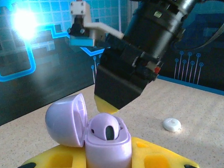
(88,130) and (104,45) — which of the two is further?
(104,45)

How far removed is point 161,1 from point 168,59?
68.6cm

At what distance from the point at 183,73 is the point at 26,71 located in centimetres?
68.4

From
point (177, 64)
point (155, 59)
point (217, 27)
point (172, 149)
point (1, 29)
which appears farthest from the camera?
point (177, 64)

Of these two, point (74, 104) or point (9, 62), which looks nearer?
point (74, 104)

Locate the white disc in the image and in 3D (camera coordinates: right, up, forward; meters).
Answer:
(171, 124), at (0.173, -0.117, 0.475)

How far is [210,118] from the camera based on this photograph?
1.717ft

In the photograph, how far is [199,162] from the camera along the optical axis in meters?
0.378

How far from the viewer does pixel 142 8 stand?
18.3cm

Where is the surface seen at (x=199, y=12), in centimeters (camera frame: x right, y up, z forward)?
(35.2, 28.6, 66.6)

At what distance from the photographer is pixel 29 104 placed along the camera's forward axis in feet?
1.952

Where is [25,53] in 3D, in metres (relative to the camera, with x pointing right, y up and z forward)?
(-0.293, 0.102, 0.544)

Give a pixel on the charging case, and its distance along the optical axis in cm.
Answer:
[108,154], 6.5 cm

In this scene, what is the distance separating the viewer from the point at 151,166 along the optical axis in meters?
0.072

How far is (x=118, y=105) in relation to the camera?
0.195 meters

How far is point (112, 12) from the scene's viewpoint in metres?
0.782

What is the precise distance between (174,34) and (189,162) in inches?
5.97

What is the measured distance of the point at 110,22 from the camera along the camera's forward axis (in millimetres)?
789

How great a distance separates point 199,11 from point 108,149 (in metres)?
0.764
